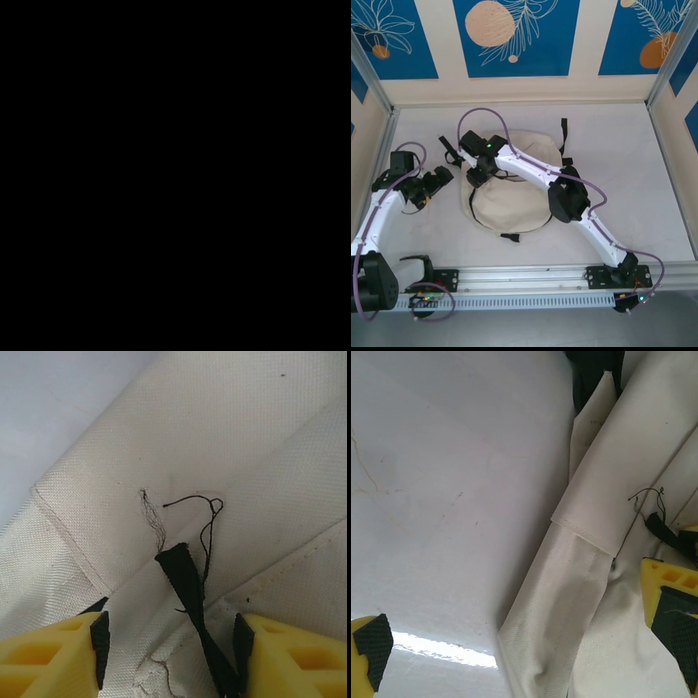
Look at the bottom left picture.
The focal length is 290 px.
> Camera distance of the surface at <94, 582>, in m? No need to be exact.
approx. 0.11 m
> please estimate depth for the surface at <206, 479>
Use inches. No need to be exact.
approx. 4 in
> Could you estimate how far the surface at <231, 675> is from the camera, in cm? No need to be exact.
approx. 9 cm
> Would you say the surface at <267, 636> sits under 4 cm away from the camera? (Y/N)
N
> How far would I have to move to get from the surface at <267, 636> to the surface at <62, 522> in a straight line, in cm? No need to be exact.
approx. 8 cm
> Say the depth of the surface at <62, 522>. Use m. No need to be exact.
approx. 0.11 m
